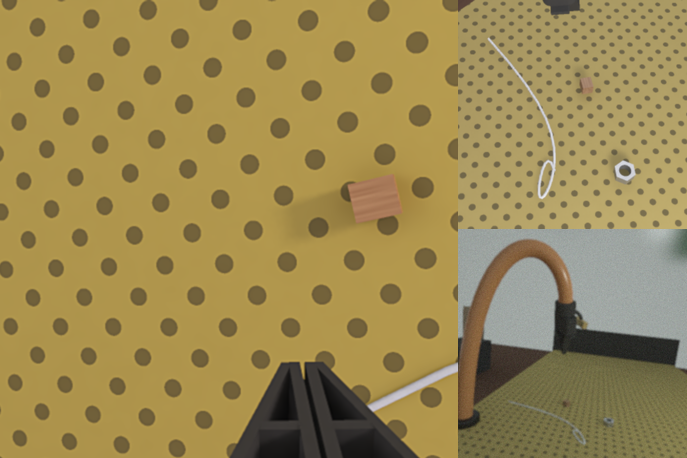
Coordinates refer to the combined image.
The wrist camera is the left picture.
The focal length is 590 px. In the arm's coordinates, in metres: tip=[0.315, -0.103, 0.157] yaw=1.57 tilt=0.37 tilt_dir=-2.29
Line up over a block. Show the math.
Block: at (375, 199)
Where the gripper would land: (378, 262)
Gap right in the picture ≈ -0.001 m
Gap up in the picture ≈ 0.034 m
Picture right, in the arm's axes = (cos(yaw), sin(yaw)) = (cos(1.57), sin(1.57)) = (0.001, 1.000)
Picture up, in the arm's axes = (-sin(yaw), cos(yaw)) = (-1.000, 0.001)
Move = gap right × picture right + gap up × picture up = -0.001 × (0.001, 1.000) + 0.034 × (-1.000, 0.001) = (-0.034, -0.001) m
New position = tip + move = (0.315, -0.103) + (-0.034, -0.001) = (0.281, -0.104) m
Distance to move = √((-0.034)² + (-0.001)²) = 0.034 m
Lined up already (within 0.02 m)? 0.034 ≥ 0.02, so no
